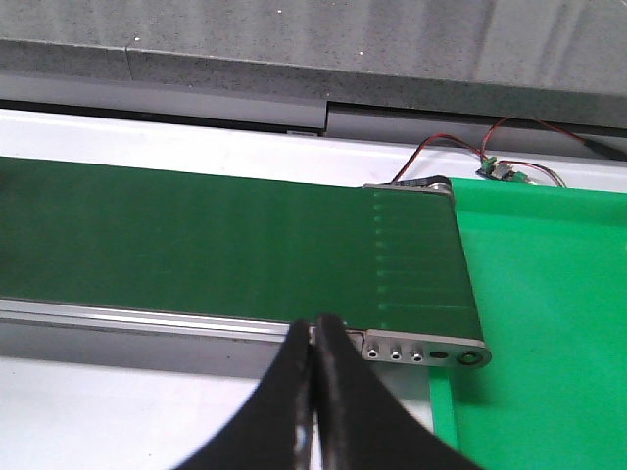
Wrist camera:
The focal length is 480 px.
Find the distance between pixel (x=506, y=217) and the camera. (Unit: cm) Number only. 46.0
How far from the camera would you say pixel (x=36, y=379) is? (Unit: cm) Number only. 33.5
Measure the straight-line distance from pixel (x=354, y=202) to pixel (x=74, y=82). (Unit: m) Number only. 0.357
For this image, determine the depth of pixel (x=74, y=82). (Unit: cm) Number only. 52.9
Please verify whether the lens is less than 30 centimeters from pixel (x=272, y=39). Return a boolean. False
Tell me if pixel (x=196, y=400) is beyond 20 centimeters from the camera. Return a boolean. True
